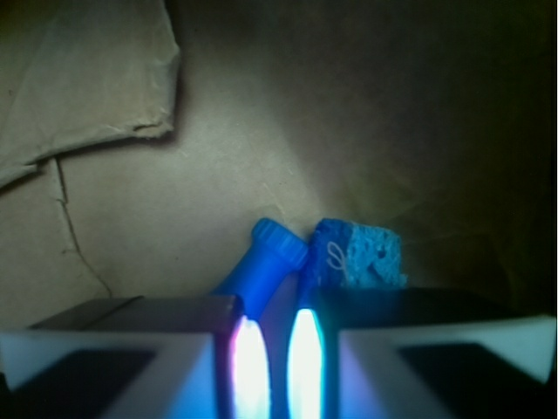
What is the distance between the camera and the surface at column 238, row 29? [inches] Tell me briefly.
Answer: 3.4 inches, roughly.
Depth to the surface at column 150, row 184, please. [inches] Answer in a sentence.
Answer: That's 3.4 inches.
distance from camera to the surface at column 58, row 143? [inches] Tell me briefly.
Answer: Somewhere near 3.2 inches.
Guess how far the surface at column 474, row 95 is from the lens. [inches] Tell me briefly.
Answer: Maybe 3.5 inches.
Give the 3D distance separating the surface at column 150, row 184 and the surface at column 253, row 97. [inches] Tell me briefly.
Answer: roughly 1.6 inches
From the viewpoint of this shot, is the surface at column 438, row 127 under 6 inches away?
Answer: yes
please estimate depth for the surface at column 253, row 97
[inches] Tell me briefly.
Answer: 3.4 inches or so.
